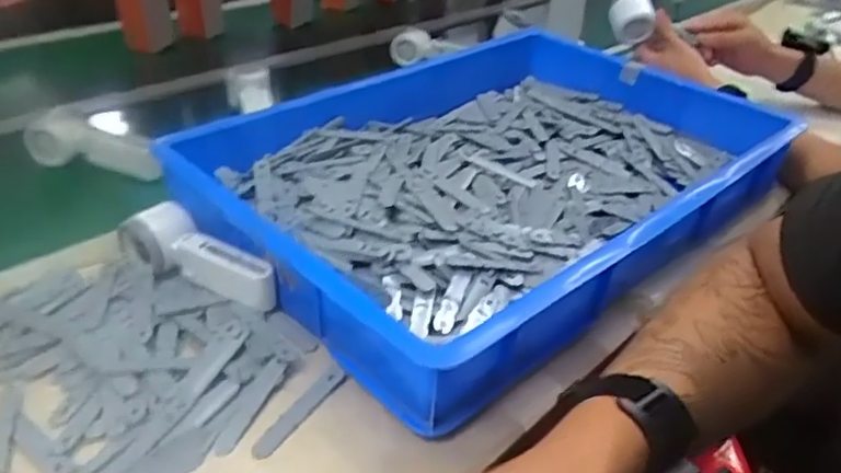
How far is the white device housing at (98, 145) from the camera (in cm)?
81.8
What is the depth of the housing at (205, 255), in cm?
61.1
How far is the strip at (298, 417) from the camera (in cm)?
50.4
